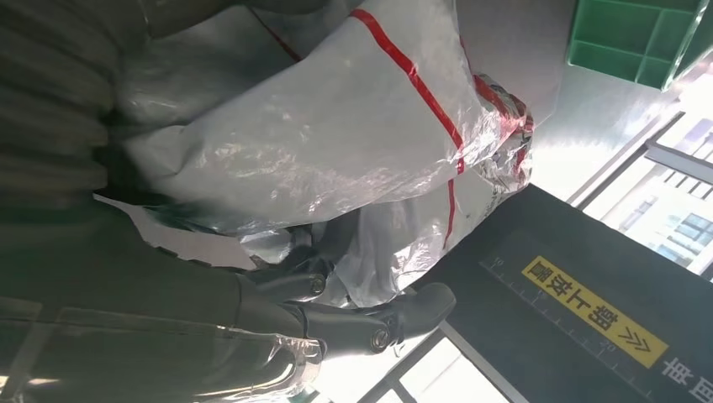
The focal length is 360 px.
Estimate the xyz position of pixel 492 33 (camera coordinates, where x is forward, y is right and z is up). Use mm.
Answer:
(298, 114, 144)

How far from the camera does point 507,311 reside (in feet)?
0.861

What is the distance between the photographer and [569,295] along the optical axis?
0.841ft

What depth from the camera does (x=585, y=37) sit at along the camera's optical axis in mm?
395

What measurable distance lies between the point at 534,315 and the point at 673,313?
0.272ft

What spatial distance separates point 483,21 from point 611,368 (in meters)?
0.261

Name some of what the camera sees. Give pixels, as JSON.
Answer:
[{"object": "package", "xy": [336, 126]}]

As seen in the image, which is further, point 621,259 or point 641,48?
point 641,48

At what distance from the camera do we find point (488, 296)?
0.272 meters

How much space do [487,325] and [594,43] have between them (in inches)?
13.41

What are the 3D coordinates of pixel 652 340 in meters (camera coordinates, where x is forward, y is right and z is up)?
(0.227, 0.189, -0.085)

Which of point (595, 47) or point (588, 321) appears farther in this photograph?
point (595, 47)

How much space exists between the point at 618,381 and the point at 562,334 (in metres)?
0.038

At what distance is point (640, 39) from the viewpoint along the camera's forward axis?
0.366 meters

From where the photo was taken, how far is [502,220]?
0.305 metres

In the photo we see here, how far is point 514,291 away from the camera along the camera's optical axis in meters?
0.269

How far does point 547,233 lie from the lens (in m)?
0.288
